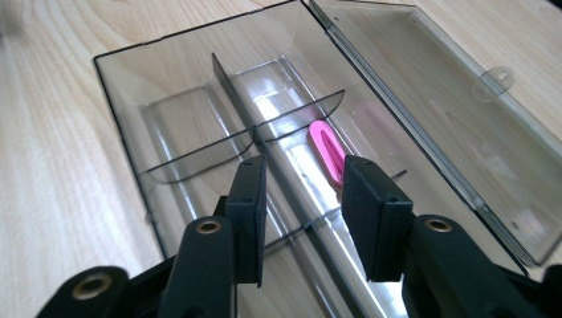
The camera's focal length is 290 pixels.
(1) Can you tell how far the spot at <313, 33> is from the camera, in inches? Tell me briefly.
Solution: The spot at <313, 33> is at a depth of 7.2 inches.
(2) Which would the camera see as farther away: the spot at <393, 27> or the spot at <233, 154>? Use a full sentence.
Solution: Of the spot at <393, 27> and the spot at <233, 154>, the more distant from the viewpoint is the spot at <393, 27>.
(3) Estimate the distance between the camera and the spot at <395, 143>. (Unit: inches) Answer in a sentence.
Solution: The distance between the camera and the spot at <395, 143> comes out to 7.4 inches.
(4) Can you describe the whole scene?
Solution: An open box of clear, smoky plastic sits on a light wood-grain surface, with its lid folded back to the right. Dividers split the inside into compartments, and one of them holds a small, bright pink, rounded object. The black fingers of a gripper come in from the bottom of the view, on either side of the box's middle.
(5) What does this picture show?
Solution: It shows two black gripper fingers above an open, see-through plastic box with dividers, which holds a small pink object that looks like a clip.
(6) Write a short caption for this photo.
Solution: A gripper reaches over a clear divided box with a small pink item inside.
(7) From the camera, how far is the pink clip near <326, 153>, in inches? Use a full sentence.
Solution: Along the camera's viewing axis, the pink clip near <326, 153> is 7.0 inches out.
